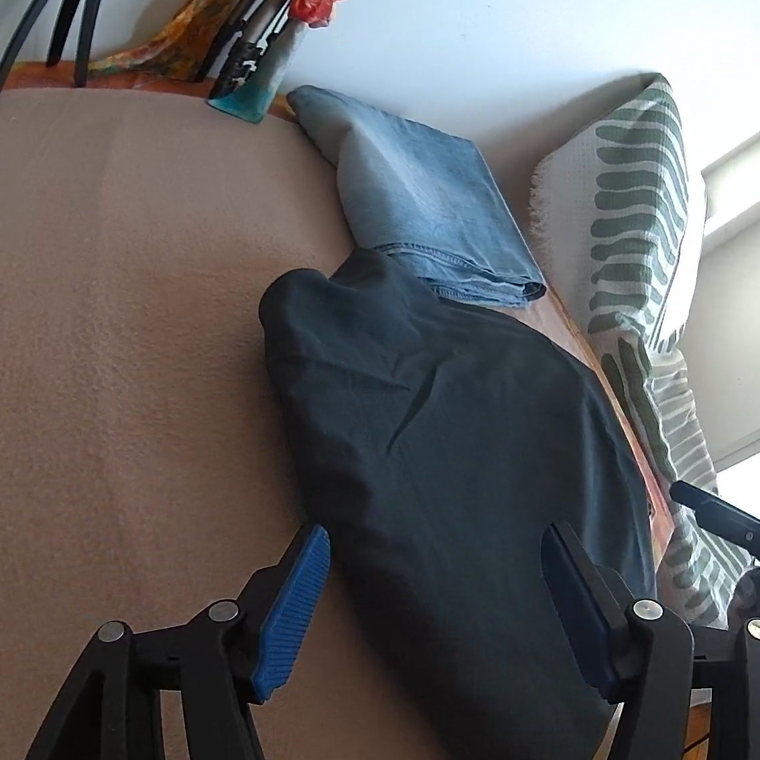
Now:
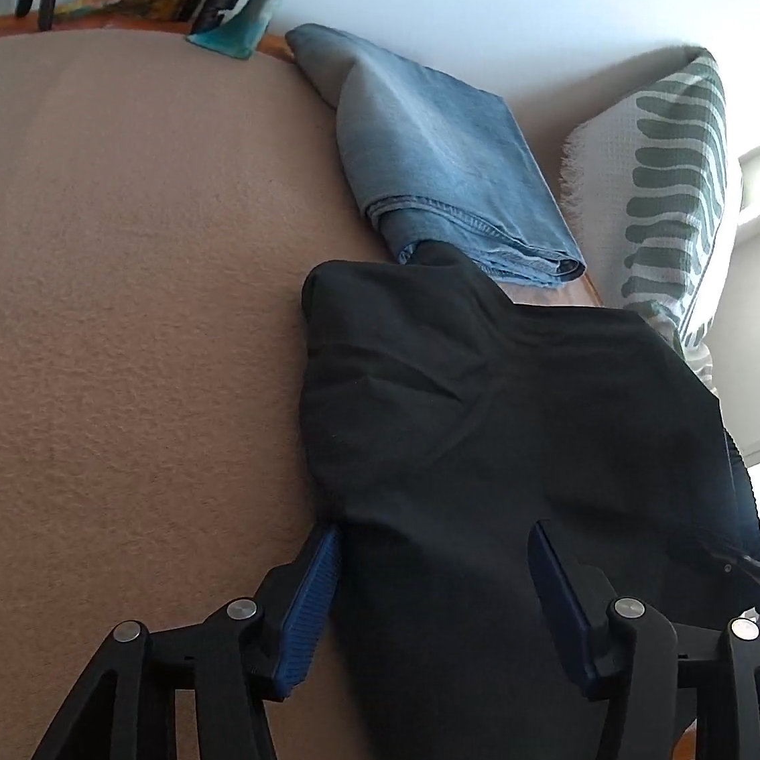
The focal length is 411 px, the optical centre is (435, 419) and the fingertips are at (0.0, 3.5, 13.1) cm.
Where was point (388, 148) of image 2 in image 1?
[381, 205]
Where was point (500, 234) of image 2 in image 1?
[472, 266]
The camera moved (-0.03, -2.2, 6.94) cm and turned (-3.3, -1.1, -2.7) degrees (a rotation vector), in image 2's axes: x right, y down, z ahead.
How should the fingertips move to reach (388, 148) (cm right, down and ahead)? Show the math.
Match in image 1: (381, 205)
Lens distortion: too large to triangulate
Depth by eye ≈ 20.0 cm
Right of the camera ≈ -2.7 cm
Down from the camera ≈ -15.8 cm
From the fingertips = (right, down, depth) − fingertips = (-2.7, -15.8, 20.0) − (0.0, 3.5, 13.1) = (-2.7, -19.3, 6.9) cm
Between the fingers? no
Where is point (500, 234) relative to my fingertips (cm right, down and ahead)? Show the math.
Match in image 1: (472, 266)
Lens distortion: too large to triangulate
Depth by eye ≈ 26.8 cm
Right of the camera ≈ 4.6 cm
Down from the camera ≈ -13.1 cm
From the fingertips = (right, down, depth) − fingertips = (4.6, -13.1, 26.8) − (0.0, 3.5, 13.1) = (4.6, -16.6, 13.7) cm
Between the fingers? no
